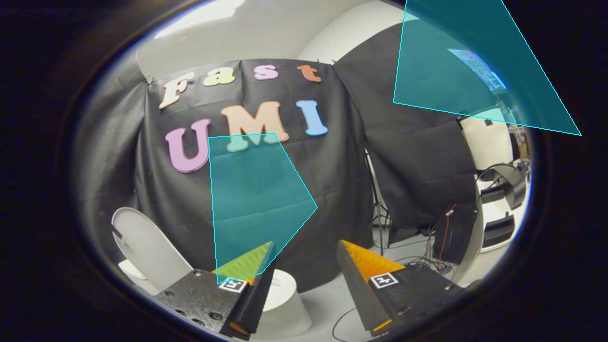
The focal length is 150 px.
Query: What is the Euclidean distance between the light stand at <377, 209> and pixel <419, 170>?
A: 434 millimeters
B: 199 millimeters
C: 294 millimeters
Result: A
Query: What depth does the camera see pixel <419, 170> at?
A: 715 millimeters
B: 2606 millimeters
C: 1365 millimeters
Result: A
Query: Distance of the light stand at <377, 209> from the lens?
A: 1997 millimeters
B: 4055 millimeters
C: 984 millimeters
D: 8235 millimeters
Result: C
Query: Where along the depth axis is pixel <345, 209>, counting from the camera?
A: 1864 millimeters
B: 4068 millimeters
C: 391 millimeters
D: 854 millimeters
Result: D
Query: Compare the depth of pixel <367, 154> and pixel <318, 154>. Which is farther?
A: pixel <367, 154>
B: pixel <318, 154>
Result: A
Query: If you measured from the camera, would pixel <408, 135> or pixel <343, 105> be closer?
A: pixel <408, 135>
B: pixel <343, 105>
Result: A
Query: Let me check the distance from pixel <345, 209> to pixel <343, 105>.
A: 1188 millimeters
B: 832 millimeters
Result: B
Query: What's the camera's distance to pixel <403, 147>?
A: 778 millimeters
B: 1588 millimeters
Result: A
